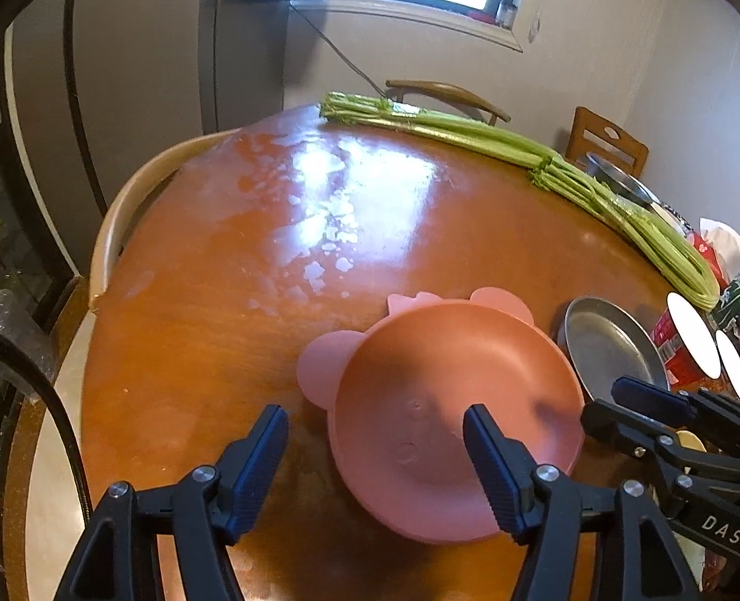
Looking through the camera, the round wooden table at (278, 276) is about 22.6 cm away.
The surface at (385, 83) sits 105.0 cm from the camera.
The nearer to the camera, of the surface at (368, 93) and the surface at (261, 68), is the surface at (261, 68).
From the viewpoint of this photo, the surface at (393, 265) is 25.1 cm away.
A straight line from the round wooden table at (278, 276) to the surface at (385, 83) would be 118.7 cm long.
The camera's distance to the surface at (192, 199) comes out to 27.8 cm.
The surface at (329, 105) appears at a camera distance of 43.9 cm.
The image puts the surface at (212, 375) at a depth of 16.9 cm.
